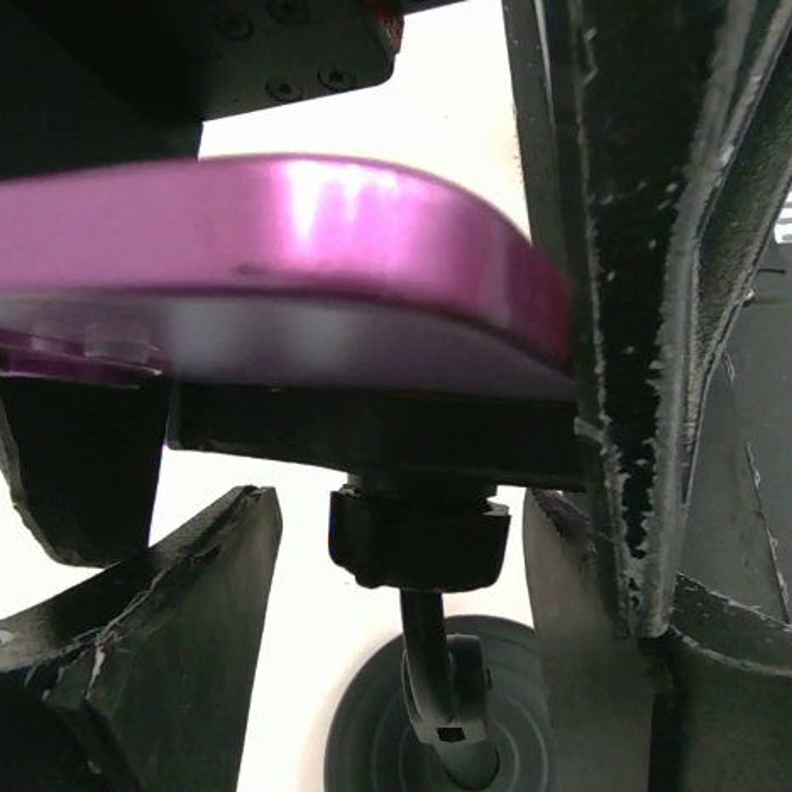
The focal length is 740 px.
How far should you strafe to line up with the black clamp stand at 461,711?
Should be 0.5 in to the right.
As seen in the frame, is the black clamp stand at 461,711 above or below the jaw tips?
The black clamp stand at 461,711 appears below the jaw tips in the frame.
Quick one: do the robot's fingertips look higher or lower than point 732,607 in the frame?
In the frame, the robot's fingertips appear higher than point 732,607.
